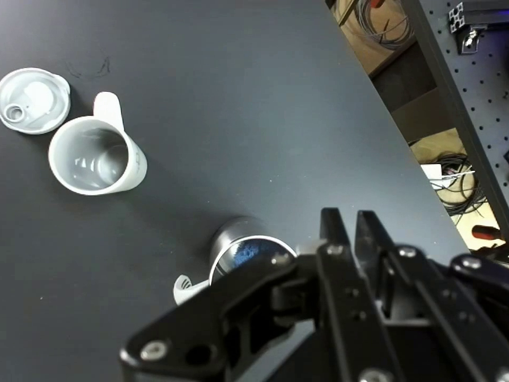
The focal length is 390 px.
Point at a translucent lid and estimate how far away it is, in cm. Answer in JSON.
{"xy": [32, 100], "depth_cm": 51.6}
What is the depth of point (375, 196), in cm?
59.6
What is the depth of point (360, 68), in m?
0.59
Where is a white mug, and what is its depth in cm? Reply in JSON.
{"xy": [97, 154], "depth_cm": 52.0}
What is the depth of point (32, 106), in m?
0.52
